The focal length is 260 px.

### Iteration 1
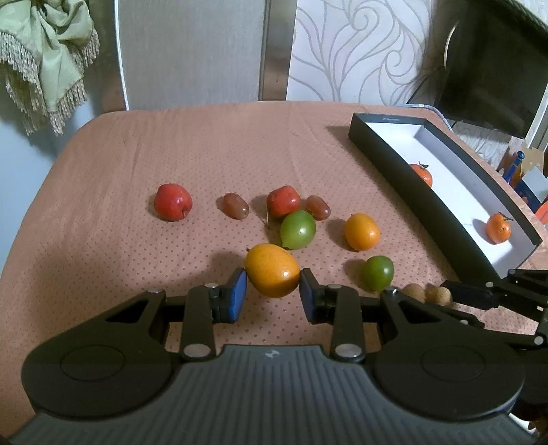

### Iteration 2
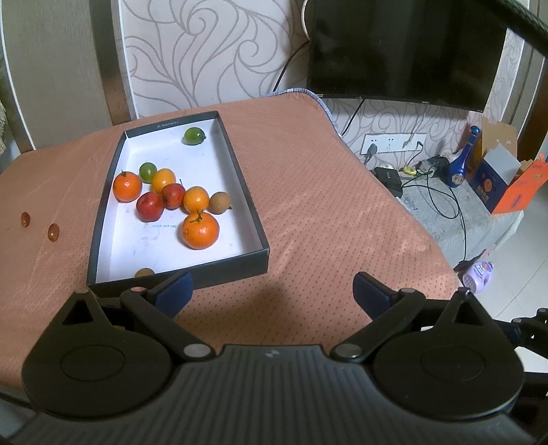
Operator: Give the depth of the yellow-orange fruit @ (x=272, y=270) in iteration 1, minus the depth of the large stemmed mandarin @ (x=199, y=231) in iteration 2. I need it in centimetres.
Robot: -10 cm
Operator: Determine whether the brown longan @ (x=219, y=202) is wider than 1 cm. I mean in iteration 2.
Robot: yes
